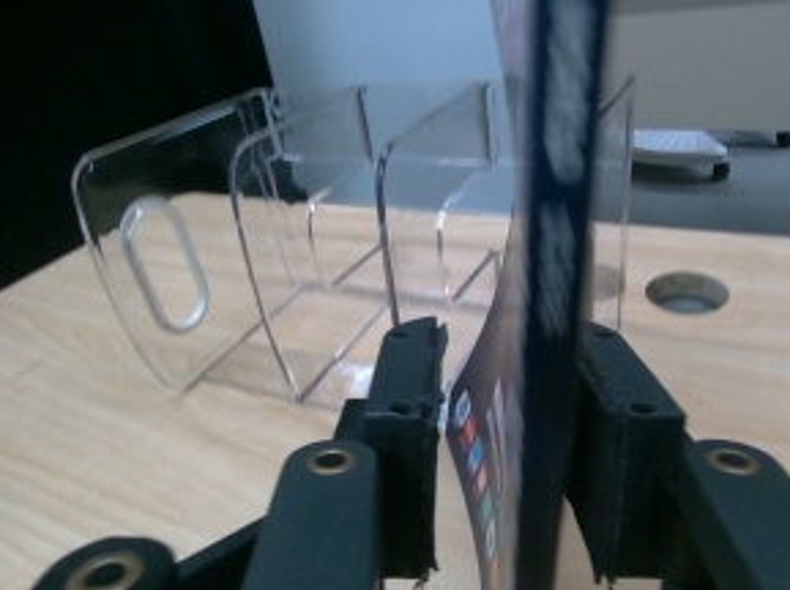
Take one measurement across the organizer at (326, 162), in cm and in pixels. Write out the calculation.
Real size ~ 18.9 cm
Opposite edges: (291, 95), (304, 400)
Apparent size = sqrt((304 - 291)**2 + (400 - 95)**2) = 305 px
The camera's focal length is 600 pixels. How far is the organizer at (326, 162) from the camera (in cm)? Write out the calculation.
Distance = focal length * real size / apparent size = 600 * 18.9 / 305 = 37.2 cm
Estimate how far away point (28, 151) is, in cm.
129.4
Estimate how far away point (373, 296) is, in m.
0.418
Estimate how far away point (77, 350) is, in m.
0.416
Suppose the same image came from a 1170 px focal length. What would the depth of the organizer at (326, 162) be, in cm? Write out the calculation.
Distance = focal length * real size / apparent size = 1170 * 18.9 / 305 = 72.5 cm
